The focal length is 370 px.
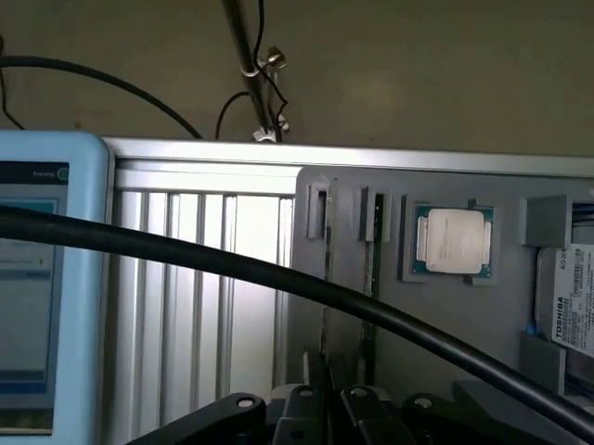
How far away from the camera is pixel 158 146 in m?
0.257

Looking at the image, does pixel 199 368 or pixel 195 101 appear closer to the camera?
pixel 199 368

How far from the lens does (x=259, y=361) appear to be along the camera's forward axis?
10.20 inches

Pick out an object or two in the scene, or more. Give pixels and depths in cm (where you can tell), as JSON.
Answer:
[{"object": "beige wall", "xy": [417, 73], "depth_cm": 115.3}, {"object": "ram", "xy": [373, 260], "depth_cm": 24.8}, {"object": "ribbed metal table", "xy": [196, 278], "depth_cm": 26.0}, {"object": "lit screen", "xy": [38, 278], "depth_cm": 22.1}, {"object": "thick black cable", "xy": [278, 278]}, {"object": "grey tray", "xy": [482, 196], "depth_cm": 25.4}]

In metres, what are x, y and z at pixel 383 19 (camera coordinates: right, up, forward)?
(0.280, 0.662, 1.158)

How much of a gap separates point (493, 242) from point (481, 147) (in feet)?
3.427

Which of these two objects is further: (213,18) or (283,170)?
(213,18)

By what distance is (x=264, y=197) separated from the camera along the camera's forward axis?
0.262m

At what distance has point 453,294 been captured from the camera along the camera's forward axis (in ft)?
0.829

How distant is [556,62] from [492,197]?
125.5 centimetres

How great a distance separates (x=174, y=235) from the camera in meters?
0.260

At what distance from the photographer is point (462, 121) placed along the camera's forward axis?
114.9 centimetres

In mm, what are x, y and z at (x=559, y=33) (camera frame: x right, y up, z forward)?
(849, 624, 1168)

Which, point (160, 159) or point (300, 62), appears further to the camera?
point (300, 62)

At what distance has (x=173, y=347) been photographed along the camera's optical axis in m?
0.257

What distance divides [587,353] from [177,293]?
0.833 ft

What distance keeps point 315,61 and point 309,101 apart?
0.130 m

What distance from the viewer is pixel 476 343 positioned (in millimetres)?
252
